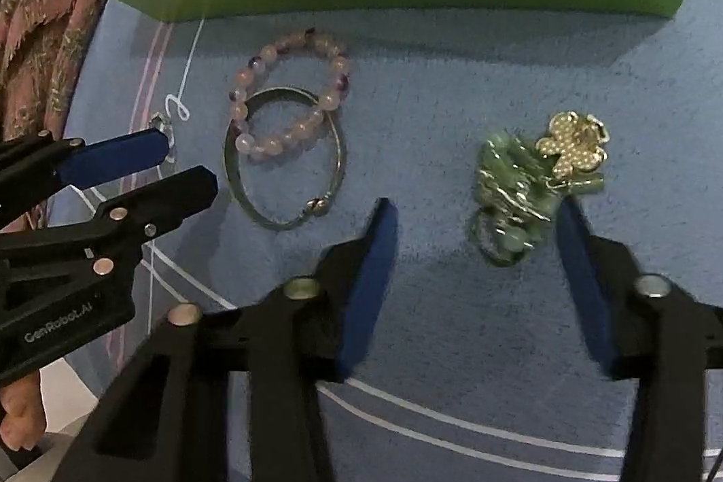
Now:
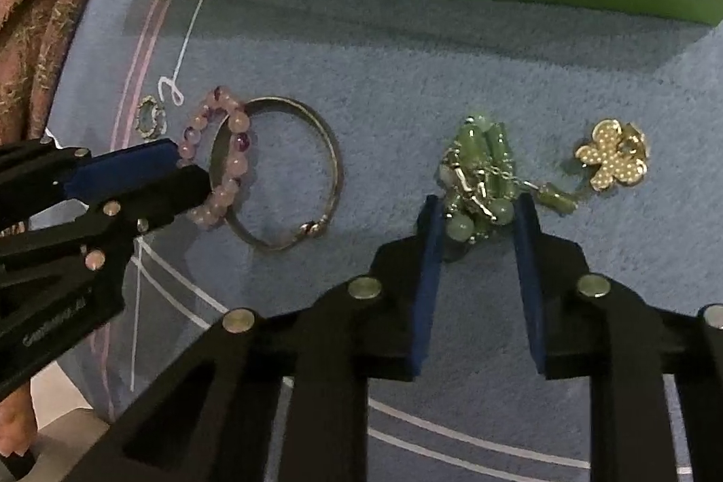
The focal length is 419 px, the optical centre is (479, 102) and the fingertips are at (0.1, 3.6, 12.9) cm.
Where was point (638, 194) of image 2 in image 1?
[600, 180]
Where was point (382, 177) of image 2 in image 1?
[365, 176]
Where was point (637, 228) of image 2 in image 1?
[601, 213]
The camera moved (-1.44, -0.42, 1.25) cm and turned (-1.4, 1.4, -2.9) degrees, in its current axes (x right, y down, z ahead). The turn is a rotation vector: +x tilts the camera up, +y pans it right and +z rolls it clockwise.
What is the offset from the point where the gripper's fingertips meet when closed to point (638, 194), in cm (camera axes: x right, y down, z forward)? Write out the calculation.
In image 1: (600, 180)
Lens distortion: too large to triangulate
Depth by eye ≈ 12.4 cm
Right of the camera ≈ 5.1 cm
Down from the camera ≈ 2.9 cm
Offset = (right, down, depth) - fingertips = (5.1, 2.9, 12.4) - (0.1, 3.6, 12.9) = (5.0, -0.7, -0.5) cm
Between the fingers? maybe
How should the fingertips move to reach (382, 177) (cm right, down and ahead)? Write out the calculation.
In image 1: (365, 176)
Lens distortion: small
Without the rotation = (365, 176) rotated by (1.4, -1.4, 2.9) degrees = (351, 160)
Shift in x = 351 - 382 = -31 px
Pixels from centre = 351 - 479 = -128 px
Depth = (focal length * move right - pixels from centre * move ahead) / shift = (419 * (-1.44) - (-128) * 1.25) / (-31) = (-603.36 - (-160)) / (-31) = -443.36 / (-31) = 14.3 cm
Right of the camera ≈ -3.4 cm
Down from the camera ≈ 2.7 cm
Offset = (right, down, depth) - fingertips = (-3.4, 2.7, 14.3) - (0.1, 3.6, 12.9) = (-3.5, -0.9, 1.4) cm
Between the fingers? no
